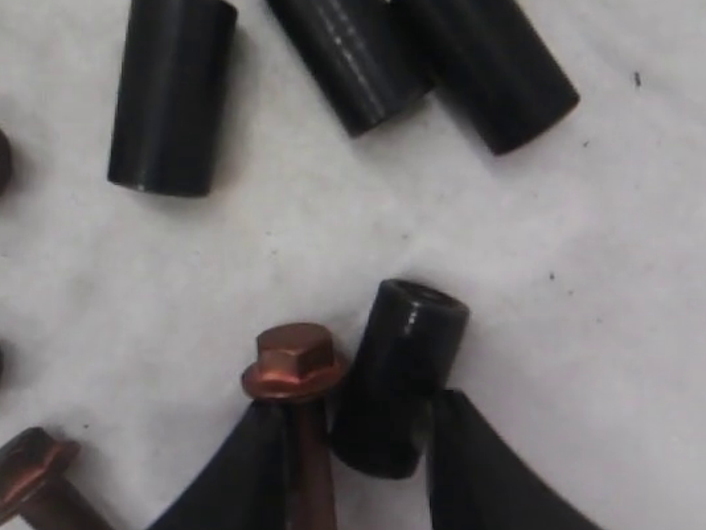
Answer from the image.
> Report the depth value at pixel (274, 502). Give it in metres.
0.098 metres
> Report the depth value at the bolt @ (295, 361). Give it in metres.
0.114 metres
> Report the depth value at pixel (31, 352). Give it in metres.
0.125 metres
